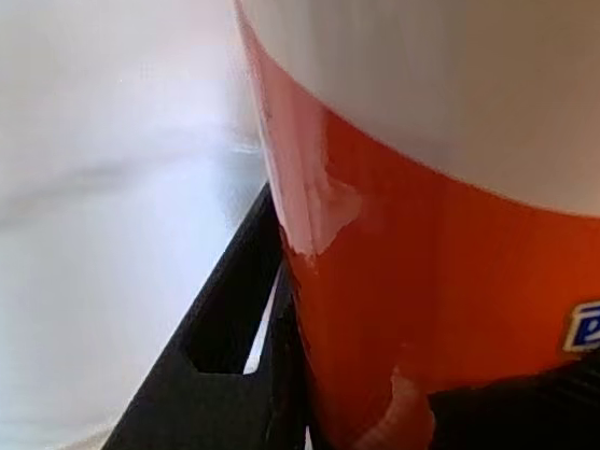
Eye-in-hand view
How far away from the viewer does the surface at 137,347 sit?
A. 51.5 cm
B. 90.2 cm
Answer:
A. 51.5 cm
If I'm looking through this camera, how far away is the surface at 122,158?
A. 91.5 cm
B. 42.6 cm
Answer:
B. 42.6 cm
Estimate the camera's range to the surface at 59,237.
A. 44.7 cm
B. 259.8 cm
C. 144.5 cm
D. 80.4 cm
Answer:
A. 44.7 cm
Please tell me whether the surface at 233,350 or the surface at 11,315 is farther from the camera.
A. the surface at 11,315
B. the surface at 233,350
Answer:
A. the surface at 11,315
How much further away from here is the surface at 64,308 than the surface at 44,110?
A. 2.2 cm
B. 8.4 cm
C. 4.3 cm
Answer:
B. 8.4 cm
